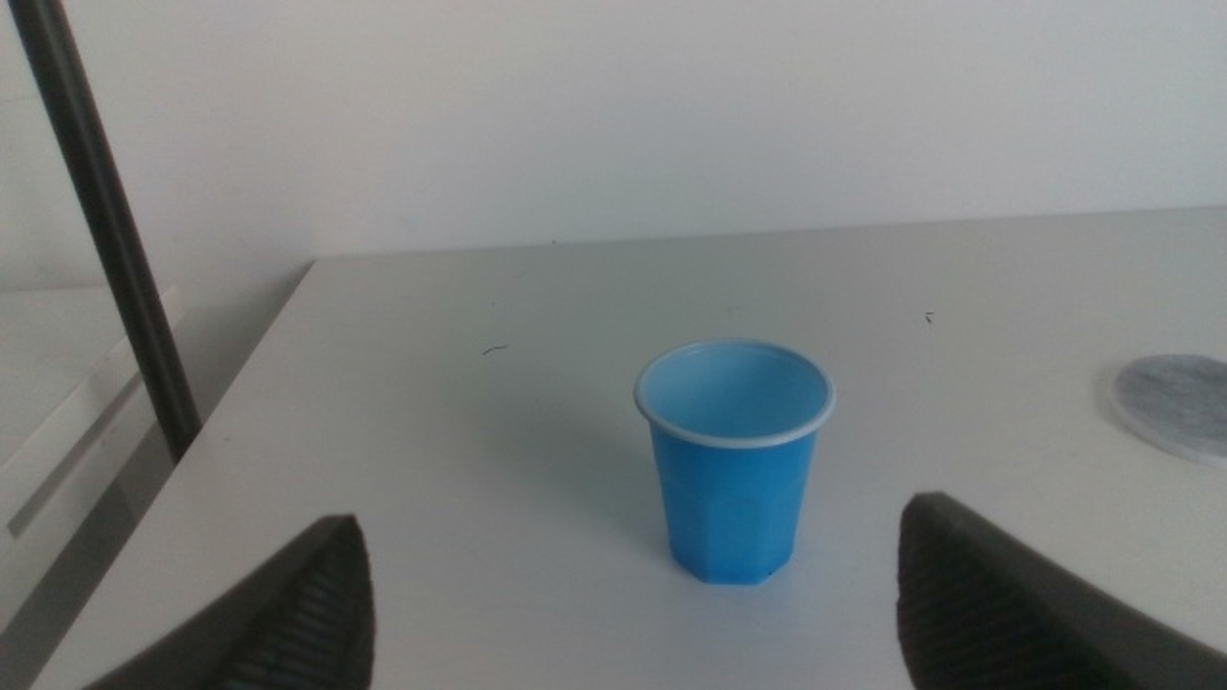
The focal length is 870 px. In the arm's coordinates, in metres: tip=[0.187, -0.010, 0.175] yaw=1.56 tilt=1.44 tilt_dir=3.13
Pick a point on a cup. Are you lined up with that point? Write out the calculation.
Cup: pixel (735, 470)
Where the gripper would land if lowered vertically: below the picture
Error right in the picture ≈ 0.038 m
Error up in the picture ≈ 0.154 m
Picture right, in the arm's axes = (cos(yaw), sin(yaw)) = (cos(1.56), sin(1.56)) = (0.011, 1.000)
Picture up, in the arm's axes = (-sin(yaw), cos(yaw)) = (-1.000, 0.011)
Move = error right × picture right + error up × picture up = 0.038 × (0.011, 1.000) + 0.154 × (-1.000, 0.011) = (-0.154, 0.040) m
Goal = tip + move = (0.187, -0.010) + (-0.154, 0.040) = (0.033, 0.030) m
Distance to move = √((-0.154)² + 0.040²) = 0.159 m
Lined up (within 0.02 m)? 0.159 ≥ 0.02, so no
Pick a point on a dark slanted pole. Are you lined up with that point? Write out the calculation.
Dark slanted pole: pixel (106, 229)
Where the gripper would land if lowered vertically: below the picture
Error right in the picture ≈ -0.239 m
Error up in the picture ≈ 0.294 m
Picture right, in the arm's axes = (cos(yaw), sin(yaw)) = (cos(1.56), sin(1.56)) = (0.011, 1.000)
Picture up, in the arm's axes = (-sin(yaw), cos(yaw)) = (-1.000, 0.011)
Move = error right × picture right + error up × picture up = -0.239 × (0.011, 1.000) + 0.294 × (-1.000, 0.011) = (-0.297, -0.236) m
Goal = tip + move = (0.187, -0.010) + (-0.297, -0.236) = (-0.110, -0.246) m
Distance to move = √((-0.297)² + (-0.236)²) = 0.379 m
Lined up (within 0.02 m)? 0.379 ≥ 0.02, so no
